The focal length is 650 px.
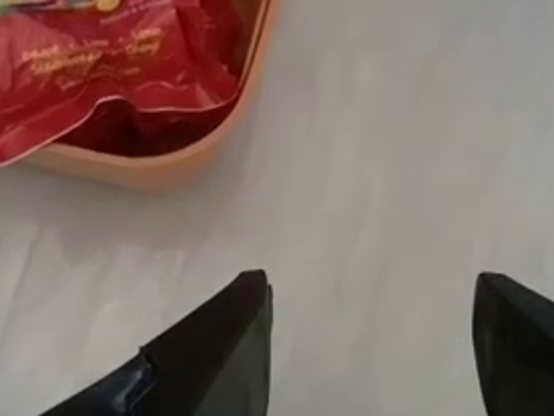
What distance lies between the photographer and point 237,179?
22.2 centimetres

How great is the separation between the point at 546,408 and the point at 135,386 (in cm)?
4.8

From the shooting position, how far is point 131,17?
15.8cm

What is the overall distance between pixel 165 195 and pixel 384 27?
10.3 cm

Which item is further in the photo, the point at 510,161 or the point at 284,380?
the point at 510,161

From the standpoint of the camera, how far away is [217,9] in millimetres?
207

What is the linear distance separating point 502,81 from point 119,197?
0.480ft

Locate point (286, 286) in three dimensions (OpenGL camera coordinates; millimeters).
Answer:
(3, -26, -215)

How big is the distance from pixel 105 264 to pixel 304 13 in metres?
0.115

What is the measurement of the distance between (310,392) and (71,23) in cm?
13.0

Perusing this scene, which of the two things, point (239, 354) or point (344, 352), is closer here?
point (239, 354)

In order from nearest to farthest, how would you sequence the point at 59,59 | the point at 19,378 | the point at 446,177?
1. the point at 59,59
2. the point at 19,378
3. the point at 446,177

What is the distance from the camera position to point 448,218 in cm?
22.7

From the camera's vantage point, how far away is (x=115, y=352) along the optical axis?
205 mm

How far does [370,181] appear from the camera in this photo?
0.744ft

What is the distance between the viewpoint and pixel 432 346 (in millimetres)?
216

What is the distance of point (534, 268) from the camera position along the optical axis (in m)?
0.226

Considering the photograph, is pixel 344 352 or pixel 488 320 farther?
pixel 344 352

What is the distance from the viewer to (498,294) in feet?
0.305

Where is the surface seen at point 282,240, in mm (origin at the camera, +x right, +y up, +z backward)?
(2, -11, -219)

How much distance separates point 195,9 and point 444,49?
11.6 centimetres

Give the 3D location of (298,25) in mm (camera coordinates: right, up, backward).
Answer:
(8, 67, -238)

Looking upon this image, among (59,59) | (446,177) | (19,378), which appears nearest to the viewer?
(59,59)
